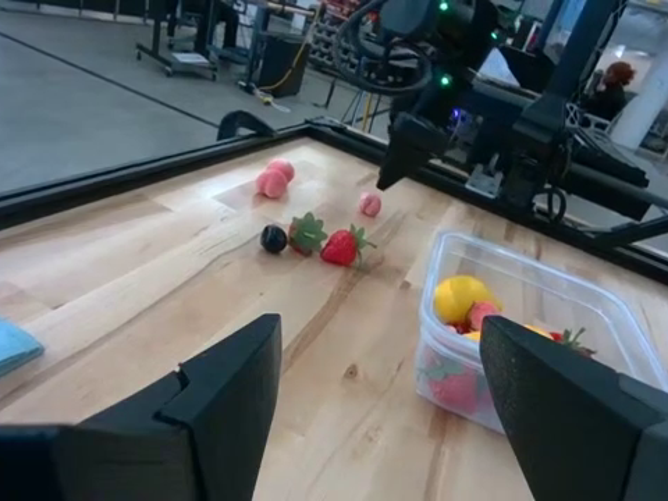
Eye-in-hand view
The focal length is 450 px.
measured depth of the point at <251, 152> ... 68 centimetres
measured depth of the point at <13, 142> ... 206 centimetres
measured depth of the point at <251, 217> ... 50 centimetres
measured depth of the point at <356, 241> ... 46 centimetres
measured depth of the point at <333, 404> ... 30 centimetres
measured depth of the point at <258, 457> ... 9 centimetres
